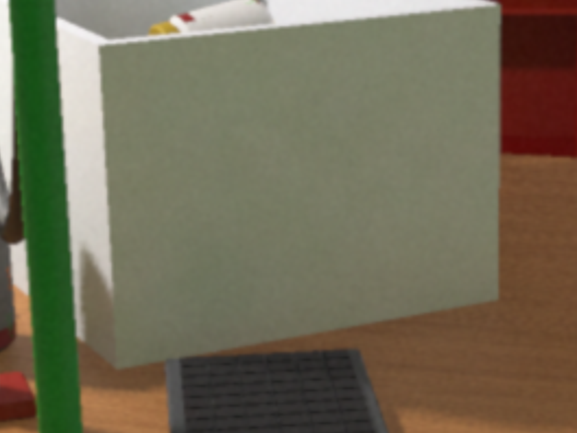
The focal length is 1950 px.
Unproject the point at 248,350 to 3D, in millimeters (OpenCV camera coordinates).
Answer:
(-28, 93, 1350)

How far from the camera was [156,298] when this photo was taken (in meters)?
1.323

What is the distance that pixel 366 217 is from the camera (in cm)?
137.9

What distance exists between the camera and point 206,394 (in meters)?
1.223

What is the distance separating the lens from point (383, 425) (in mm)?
1172

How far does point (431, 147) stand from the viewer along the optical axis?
1.389 meters

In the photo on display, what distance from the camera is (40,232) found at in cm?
89.8

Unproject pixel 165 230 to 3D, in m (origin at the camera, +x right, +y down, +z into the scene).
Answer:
(-0.082, 0.010, 1.314)

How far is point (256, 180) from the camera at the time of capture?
1.335m

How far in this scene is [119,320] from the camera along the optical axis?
4.313ft

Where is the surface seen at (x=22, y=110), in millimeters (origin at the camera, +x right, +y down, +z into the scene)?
(-118, -47, 885)

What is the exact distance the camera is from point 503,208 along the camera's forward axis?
1.688 metres
